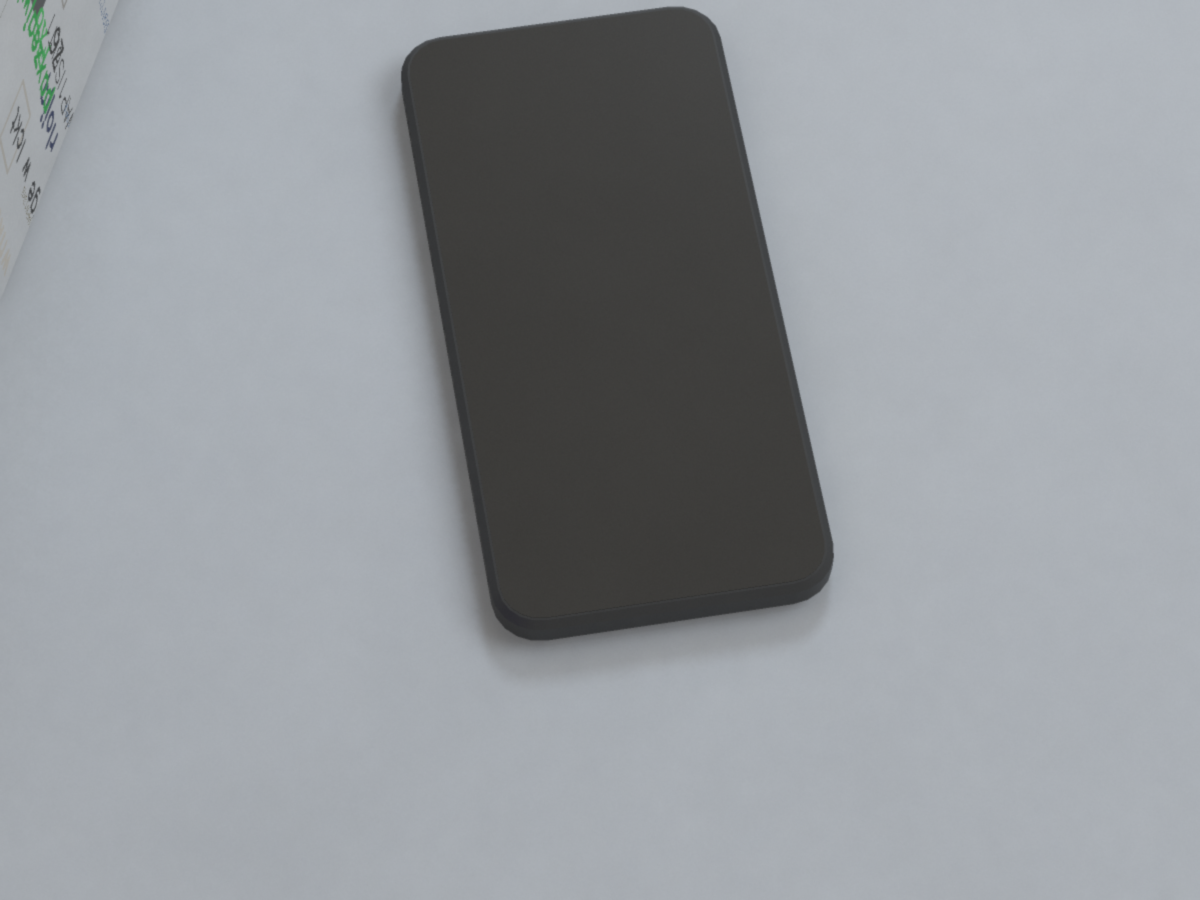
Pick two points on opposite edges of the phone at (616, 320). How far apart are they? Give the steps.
Real size ~ 7.2 cm
Endpoints: (447, 350), (777, 292)
Size in pixels = sqrt((777 - 447)**2 + (350 - 292)**2) = 335 px
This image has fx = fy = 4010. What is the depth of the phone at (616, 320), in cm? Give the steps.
Distance from the camera = focal length * real size / size in pixels = 4010 * 7.2 / 335 = 86.2 cm
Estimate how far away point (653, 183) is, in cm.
87.4
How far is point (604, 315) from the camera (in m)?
0.857
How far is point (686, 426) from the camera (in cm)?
84.4
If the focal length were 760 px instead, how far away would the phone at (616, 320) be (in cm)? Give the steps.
Distance from the camera = focal length * real size / size in pixels = 760 * 7.2 / 335 = 16.3 cm
